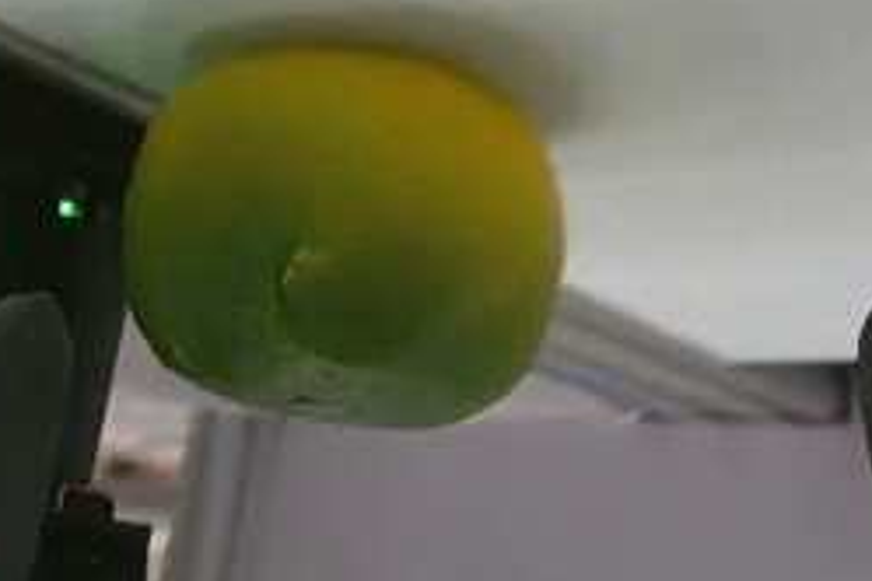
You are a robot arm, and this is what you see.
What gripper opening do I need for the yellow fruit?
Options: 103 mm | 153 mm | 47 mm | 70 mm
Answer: 70 mm
